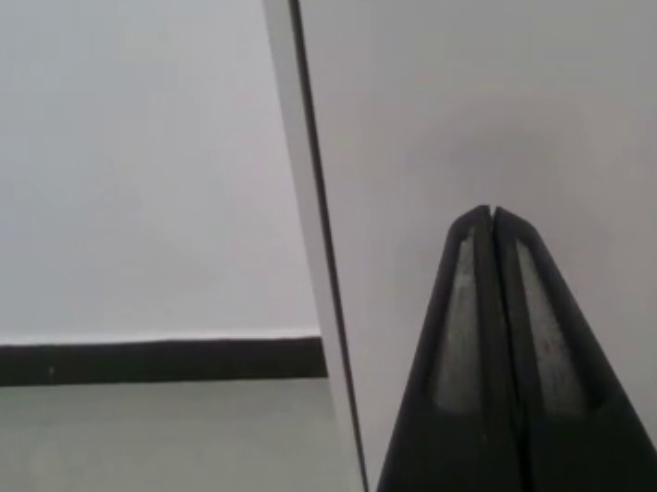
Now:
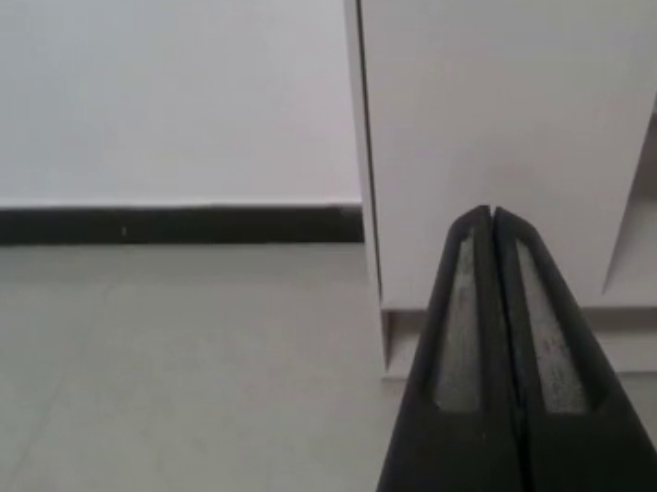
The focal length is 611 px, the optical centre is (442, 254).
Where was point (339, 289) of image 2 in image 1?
[319, 449]
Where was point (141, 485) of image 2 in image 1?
out of view
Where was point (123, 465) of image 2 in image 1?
out of view
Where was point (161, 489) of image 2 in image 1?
out of view
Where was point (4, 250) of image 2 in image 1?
out of view
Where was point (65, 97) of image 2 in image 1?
out of view
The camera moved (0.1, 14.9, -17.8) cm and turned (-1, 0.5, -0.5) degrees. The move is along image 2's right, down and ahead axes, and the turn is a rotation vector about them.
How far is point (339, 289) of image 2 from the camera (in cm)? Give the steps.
Match in image 1: (319, 449)
Lens distortion: small
With the camera's turn undone = (319, 449) rotated by (1, -0.5, 0.5) degrees = (312, 437)
Parallax in y = 437 − 289 = 148 px
Pixels from centre = 437 − 254 = 183 px
Depth = (focal length × move down − pixels from centre × move ahead) / parallax = (611 × 14.9 − 183 × (-17.8)) / 148 = (9103.9 − (-3257.4)) / 148 = 12361.3 / 148 = 83.5 cm
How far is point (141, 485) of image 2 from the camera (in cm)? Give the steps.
Match in image 1: out of view, so can't triangulate
Depth ≈ 64.6 cm
